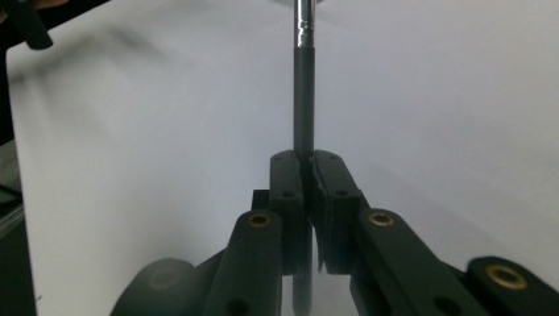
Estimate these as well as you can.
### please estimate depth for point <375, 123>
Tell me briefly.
188 millimeters from the camera.

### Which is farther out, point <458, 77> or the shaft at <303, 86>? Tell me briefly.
Point <458, 77> is further away.

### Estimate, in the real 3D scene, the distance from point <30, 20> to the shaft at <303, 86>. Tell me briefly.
My estimate is 349 millimeters.

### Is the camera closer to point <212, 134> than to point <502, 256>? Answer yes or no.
No.

